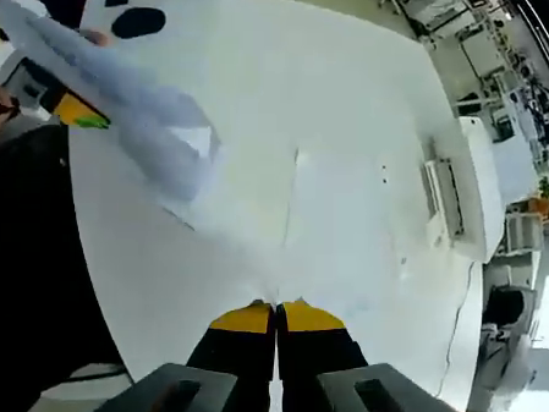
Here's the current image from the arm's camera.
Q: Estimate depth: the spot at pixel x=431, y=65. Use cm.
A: Along the camera's viewing axis, the spot at pixel x=431, y=65 is 79.6 centimeters out.
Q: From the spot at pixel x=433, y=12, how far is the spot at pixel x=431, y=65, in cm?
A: The vector from the spot at pixel x=433, y=12 to the spot at pixel x=431, y=65 has a length of 269.9 centimeters.
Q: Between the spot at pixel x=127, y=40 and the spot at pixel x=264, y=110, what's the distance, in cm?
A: From the spot at pixel x=127, y=40 to the spot at pixel x=264, y=110 it is 29.1 centimeters.
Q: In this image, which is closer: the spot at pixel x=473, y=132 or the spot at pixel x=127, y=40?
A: Between the spot at pixel x=127, y=40 and the spot at pixel x=473, y=132, the nearer to the camera turns out to be the spot at pixel x=127, y=40.
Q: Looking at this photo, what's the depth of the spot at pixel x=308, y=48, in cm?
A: The distance between the lens and the spot at pixel x=308, y=48 is 50.0 centimeters.
